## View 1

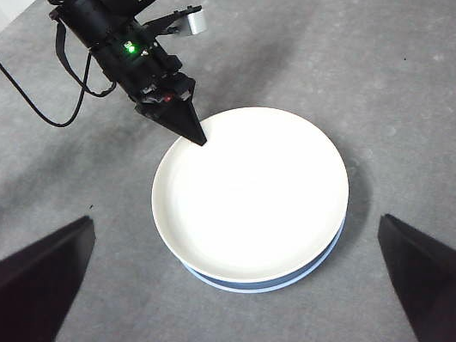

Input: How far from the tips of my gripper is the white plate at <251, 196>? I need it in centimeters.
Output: 30.8
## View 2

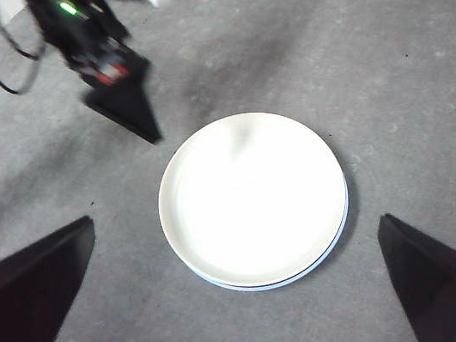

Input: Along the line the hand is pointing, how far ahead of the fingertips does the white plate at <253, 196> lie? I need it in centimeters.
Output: 28.4
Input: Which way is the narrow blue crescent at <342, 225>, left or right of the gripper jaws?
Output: right
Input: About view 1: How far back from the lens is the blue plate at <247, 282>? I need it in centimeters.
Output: 35.9
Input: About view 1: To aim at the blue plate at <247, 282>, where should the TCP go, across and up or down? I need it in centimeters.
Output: right 0.9, down 18.5
